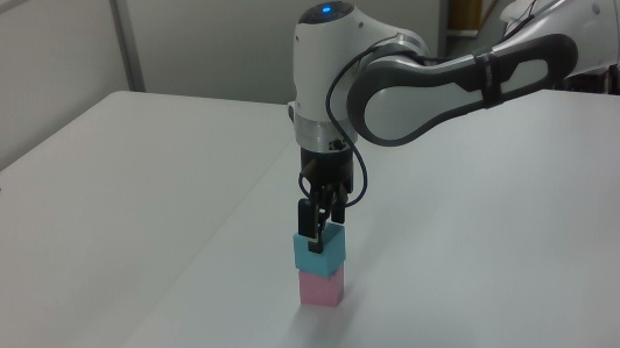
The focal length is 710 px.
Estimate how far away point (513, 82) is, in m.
0.802
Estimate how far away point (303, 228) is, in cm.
102.7
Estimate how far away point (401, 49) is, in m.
0.854
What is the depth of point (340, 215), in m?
1.118
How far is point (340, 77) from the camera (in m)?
0.893
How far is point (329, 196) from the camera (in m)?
1.027
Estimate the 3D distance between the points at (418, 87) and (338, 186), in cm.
26.6
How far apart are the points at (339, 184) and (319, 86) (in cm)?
18.2
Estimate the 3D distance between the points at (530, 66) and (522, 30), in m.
0.045
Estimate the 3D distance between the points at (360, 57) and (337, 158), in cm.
14.3
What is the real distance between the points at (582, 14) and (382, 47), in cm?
22.6
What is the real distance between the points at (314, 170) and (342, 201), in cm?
12.5
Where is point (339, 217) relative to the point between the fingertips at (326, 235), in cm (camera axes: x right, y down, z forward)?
2.1, -3.0, 1.7
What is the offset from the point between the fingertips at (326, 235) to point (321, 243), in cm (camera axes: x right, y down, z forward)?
-1.0, 1.4, -4.6
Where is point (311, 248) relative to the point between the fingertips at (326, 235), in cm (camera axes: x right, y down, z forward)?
-2.4, 2.1, -4.1
